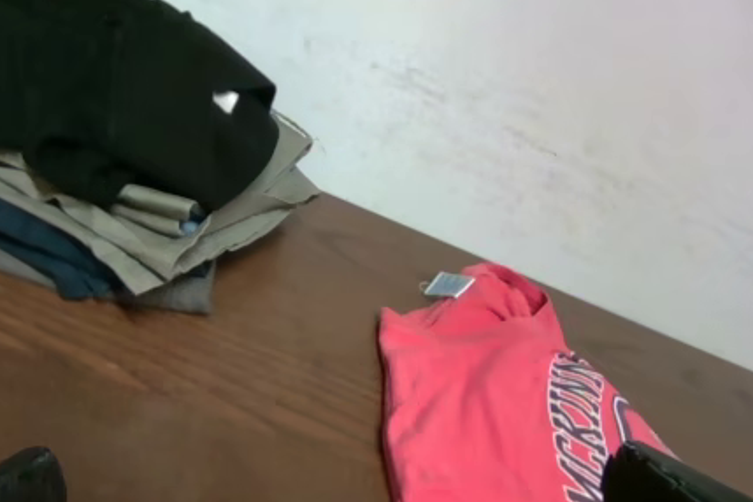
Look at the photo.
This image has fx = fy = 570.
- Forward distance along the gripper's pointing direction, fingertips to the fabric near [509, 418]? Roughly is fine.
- 239 millimetres.
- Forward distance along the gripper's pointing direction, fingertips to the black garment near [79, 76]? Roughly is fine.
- 274 millimetres.
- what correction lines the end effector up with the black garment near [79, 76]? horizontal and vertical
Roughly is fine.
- 148 millimetres to the left, 30 millimetres up.
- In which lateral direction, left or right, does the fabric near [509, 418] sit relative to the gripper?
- Right.
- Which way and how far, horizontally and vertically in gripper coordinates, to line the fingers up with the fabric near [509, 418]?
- 121 millimetres to the right, 192 millimetres down.
